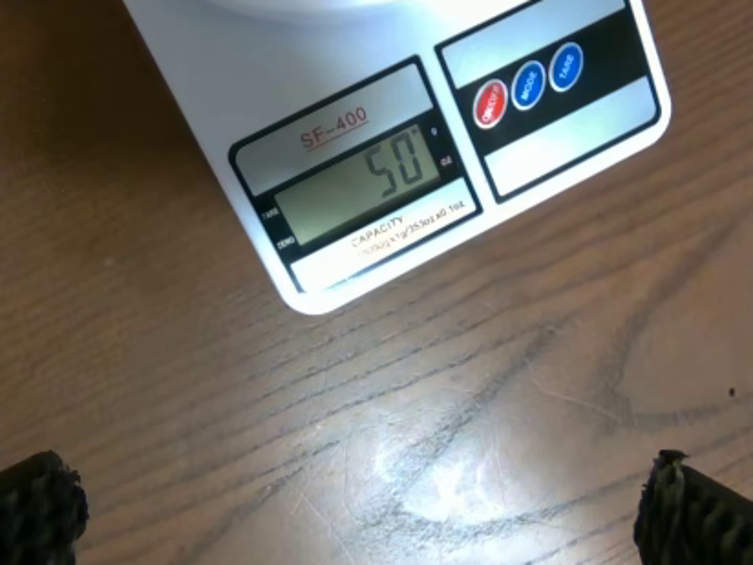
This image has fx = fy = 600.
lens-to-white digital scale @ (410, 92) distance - 7.4 inches
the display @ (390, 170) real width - 0.7 inches
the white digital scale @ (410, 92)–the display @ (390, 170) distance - 1.0 inches
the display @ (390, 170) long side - 2.0 inches
